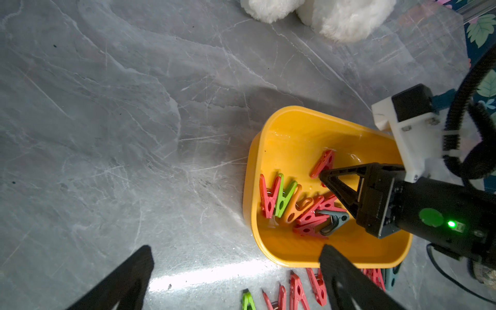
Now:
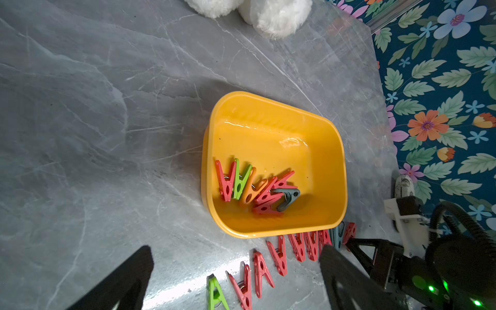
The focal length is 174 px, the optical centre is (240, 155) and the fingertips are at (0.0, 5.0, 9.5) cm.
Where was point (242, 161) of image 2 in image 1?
[287, 177]
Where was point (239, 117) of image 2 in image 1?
[288, 130]
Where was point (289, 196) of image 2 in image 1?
[337, 219]
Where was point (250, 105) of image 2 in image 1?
[304, 119]
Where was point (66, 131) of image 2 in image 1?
[130, 139]
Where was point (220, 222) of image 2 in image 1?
[259, 239]
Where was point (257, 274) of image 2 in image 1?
[293, 298]
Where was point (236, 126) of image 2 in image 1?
[284, 139]
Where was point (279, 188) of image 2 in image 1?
[325, 210]
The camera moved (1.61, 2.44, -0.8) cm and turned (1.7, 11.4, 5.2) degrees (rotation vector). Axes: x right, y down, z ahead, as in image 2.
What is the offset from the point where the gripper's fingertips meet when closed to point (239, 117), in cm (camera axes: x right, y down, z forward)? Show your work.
Same point in image 1: (288, 130)
Lens distortion: small
Corrected for the turn = (288, 130) rotated by (-1.7, -11.4, -5.2) degrees = (250, 133)
Parallax in y = 133 - 117 = 16 px
Pixels from centre = 133 - 155 = -22 px
Depth = (focal length × move down - pixels from centre × move ahead) / parallax = (174 × 2.44 - (-22) × (-0.8)) / 16 = (424.56 - 17.6) / 16 = 406.96 / 16 = 25.4 cm
Right of the camera ≈ -0.1 cm
Down from the camera ≈ -5.3 cm
From the fingertips = (right, down, depth) - fingertips = (-0.1, -5.3, 25.4) - (0.0, 5.0, 9.5) = (-0.1, -10.3, 15.9) cm
If I closed now, would that point be between the fingertips? no
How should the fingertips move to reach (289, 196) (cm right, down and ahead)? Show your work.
Same point in image 1: (337, 219)
Lens distortion: small
Corrected for the turn = (337, 219) rotated by (-1.7, -11.4, -5.2) degrees = (301, 212)
Parallax in y = 212 - 196 = 16 px
Pixels from centre = 212 - 155 = 57 px
Depth = (focal length × move down - pixels from centre × move ahead) / parallax = (174 × 2.44 - 57 × (-0.8)) / 16 = (424.56 - (-45.6)) / 16 = 470.16 / 16 = 29.4 cm
Right of the camera ≈ 8.5 cm
Down from the camera ≈ 6.4 cm
From the fingertips = (right, down, depth) - fingertips = (8.5, 6.4, 29.4) - (0.0, 5.0, 9.5) = (8.5, 1.4, 19.9) cm
If I closed now, would that point be between the fingertips? no
